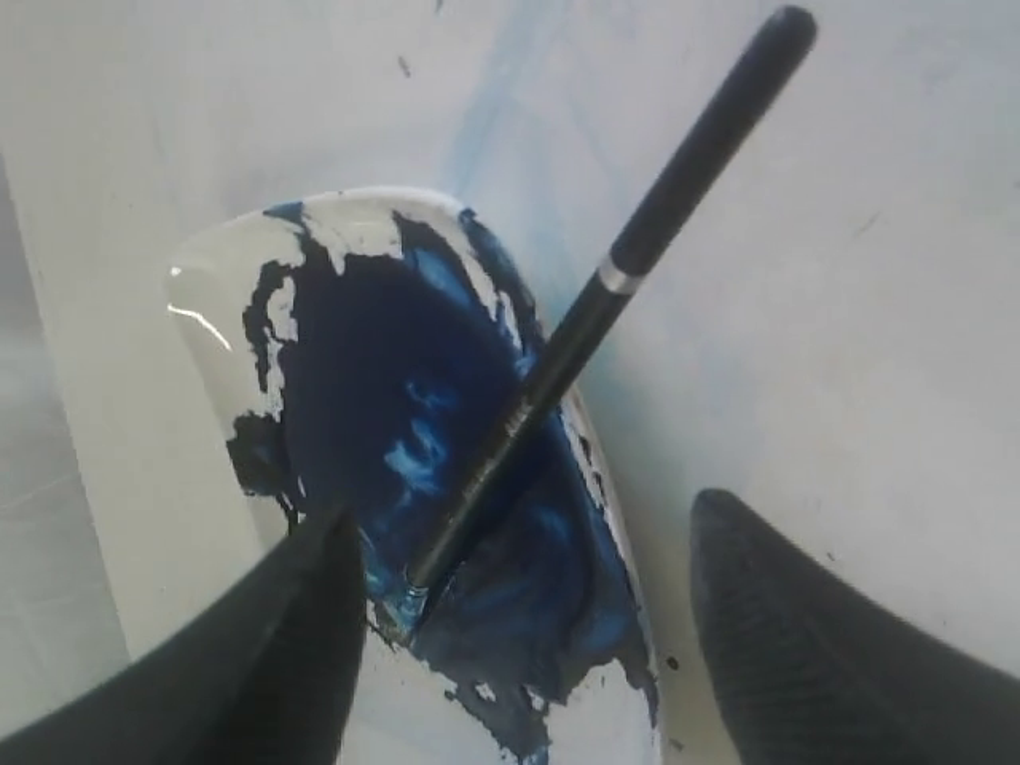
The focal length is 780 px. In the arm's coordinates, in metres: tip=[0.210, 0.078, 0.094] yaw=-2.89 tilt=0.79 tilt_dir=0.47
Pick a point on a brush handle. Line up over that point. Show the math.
Brush handle: at (781, 43)
Spot straight below the gripper: (783, 368)
Gap right in the image ≈ -0.015 m
Gap up in the image ≈ 0.066 m
Image right, in the arm's axes = (cos(yaw), sin(yaw)) = (cos(-2.89), sin(-2.89)) = (-0.969, -0.249)
Image up, in the arm's axes = (-sin(yaw), cos(yaw)) = (0.249, -0.969)
Move = gap right · image right + gap up · image up = -0.015 · (-0.969, -0.249) + 0.066 · (0.249, -0.969) = (0.031, -0.060) m
New position = tip + move = (0.210, 0.078) + (0.031, -0.060) = (0.241, 0.018) m
Length of the move = √(0.031² + (-0.060)²) = 0.068 m
Lined up already (within 0.02 m)? 0.068 ≥ 0.02, so no
